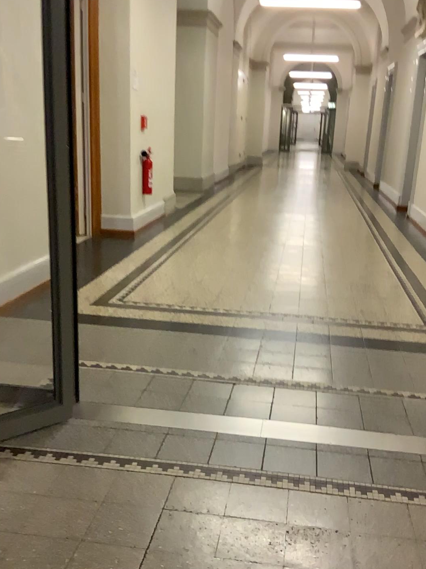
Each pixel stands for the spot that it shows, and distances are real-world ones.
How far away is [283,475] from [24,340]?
1.62 m

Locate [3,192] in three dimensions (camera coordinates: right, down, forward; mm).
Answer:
(-1303, -571, 4018)

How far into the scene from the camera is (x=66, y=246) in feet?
8.14

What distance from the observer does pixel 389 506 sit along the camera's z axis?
2128mm

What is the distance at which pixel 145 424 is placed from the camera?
2655 mm

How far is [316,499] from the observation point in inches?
84.8

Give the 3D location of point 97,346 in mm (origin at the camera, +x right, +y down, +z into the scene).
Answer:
(-654, 349, 3605)

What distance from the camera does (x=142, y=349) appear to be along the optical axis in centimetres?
357

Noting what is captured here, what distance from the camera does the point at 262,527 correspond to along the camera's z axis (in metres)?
1.99

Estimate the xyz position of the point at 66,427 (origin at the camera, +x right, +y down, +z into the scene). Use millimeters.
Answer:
(-594, 581, 2591)

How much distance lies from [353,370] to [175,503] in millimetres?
1567

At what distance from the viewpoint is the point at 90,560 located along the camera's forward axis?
1.81m

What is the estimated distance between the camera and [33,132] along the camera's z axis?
171 inches

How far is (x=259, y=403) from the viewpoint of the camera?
9.57 ft

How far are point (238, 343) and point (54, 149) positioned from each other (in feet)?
5.74
